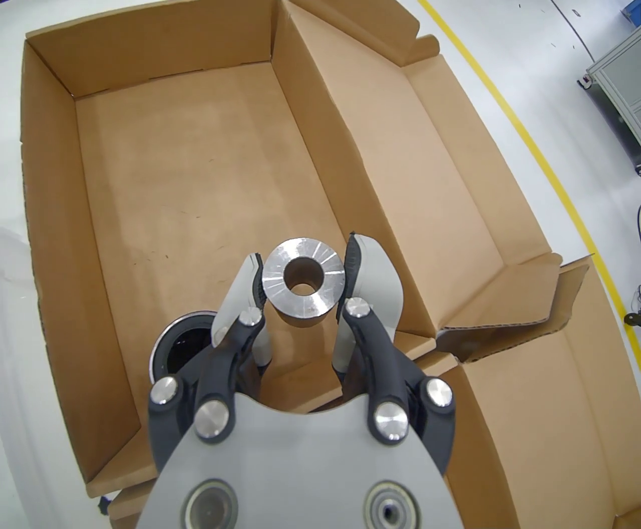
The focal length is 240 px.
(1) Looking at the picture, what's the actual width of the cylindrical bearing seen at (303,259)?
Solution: 3.9 cm.
